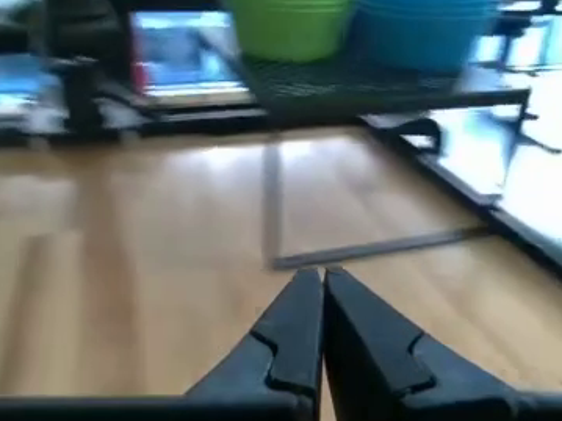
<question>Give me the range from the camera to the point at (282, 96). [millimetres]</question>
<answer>The camera is 371 mm from the point at (282, 96).</answer>
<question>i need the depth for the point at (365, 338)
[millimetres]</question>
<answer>It's roughly 72 mm from the lens.</answer>
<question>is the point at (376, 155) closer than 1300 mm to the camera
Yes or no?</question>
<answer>yes</answer>
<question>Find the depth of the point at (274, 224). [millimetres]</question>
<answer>Looks like 478 mm.</answer>
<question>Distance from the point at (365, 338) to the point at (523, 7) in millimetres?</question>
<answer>Somewhere around 3605 mm.</answer>
